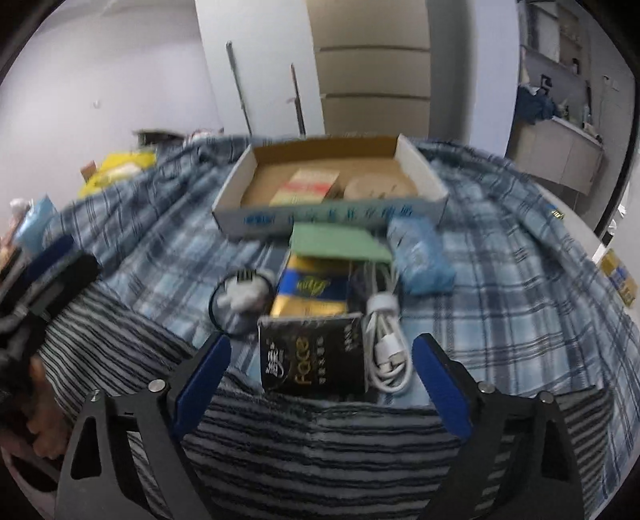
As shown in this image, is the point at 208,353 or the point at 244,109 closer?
the point at 208,353

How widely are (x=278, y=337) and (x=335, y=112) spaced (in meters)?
1.18

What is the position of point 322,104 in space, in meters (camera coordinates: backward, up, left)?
(-0.995, 0.781, -0.017)

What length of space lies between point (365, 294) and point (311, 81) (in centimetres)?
165.4

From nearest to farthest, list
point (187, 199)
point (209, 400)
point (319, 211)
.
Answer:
point (209, 400), point (319, 211), point (187, 199)

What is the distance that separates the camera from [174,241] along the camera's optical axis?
0.28 meters

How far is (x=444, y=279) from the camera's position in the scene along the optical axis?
177 mm

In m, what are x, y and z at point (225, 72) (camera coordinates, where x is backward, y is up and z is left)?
(-1.268, 1.415, 0.677)

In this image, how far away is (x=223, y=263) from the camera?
0.24 metres

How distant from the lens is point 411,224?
0.688 ft

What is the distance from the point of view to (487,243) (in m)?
0.22

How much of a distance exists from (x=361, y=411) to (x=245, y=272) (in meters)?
0.14

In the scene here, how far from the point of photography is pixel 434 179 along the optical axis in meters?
0.23

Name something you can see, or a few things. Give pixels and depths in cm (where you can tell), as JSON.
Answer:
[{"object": "small yellow packet", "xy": [620, 280]}, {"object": "light blue tissue pack", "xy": [420, 256], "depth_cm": 18.1}, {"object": "black packet", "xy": [314, 354], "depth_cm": 13.5}, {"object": "coiled white cable", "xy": [388, 344]}, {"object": "green card", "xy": [336, 242], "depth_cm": 19.9}]

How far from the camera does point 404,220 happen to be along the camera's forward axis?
0.22m

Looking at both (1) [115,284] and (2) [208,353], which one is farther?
(1) [115,284]

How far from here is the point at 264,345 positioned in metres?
0.14

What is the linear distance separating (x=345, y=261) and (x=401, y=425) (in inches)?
5.20
